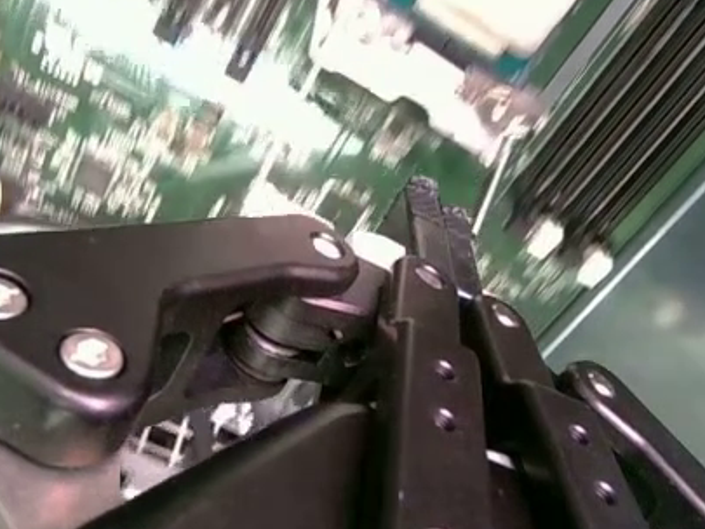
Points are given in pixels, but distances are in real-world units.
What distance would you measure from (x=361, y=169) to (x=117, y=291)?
146mm

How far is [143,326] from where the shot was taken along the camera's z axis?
0.078 m

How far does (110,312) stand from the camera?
0.254ft

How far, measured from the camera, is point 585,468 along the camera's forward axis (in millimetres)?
86

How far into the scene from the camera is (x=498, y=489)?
0.087 metres

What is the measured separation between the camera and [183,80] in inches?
8.12

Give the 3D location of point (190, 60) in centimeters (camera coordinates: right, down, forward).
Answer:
(-4.7, -5.9, 20.3)

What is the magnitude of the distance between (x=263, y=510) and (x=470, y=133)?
0.533 ft

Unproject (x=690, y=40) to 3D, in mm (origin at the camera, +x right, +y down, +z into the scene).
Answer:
(96, -64, 195)

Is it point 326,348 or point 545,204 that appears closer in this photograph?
point 326,348

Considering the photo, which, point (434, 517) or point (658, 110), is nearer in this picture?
point (434, 517)

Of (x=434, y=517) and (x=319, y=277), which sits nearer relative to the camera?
(x=434, y=517)

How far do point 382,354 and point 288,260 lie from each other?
0.067 ft

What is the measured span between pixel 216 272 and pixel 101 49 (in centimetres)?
13.6

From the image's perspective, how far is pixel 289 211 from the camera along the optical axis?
0.229 metres

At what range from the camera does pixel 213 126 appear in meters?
0.214

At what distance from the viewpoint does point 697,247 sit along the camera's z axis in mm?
204
